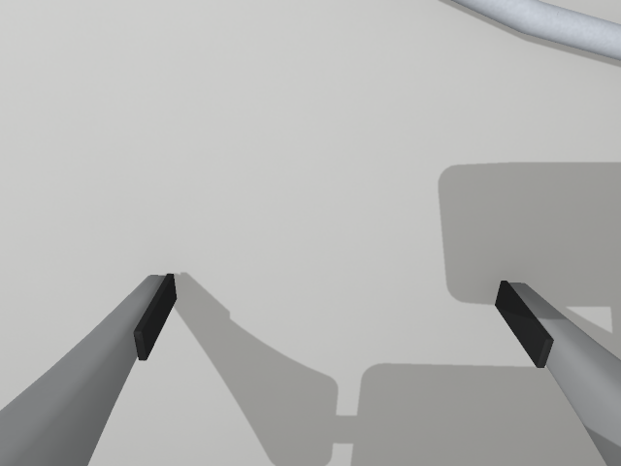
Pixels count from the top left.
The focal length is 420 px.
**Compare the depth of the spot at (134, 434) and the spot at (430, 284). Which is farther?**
The farther one is the spot at (134, 434).

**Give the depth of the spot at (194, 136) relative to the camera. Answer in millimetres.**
It's roughly 109mm from the lens.

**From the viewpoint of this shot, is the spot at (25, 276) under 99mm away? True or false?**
False.

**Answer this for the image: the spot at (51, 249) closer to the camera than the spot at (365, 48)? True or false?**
False.

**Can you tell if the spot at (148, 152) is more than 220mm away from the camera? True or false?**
False.

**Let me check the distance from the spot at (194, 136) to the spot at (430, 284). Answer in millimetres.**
Approximately 78mm.

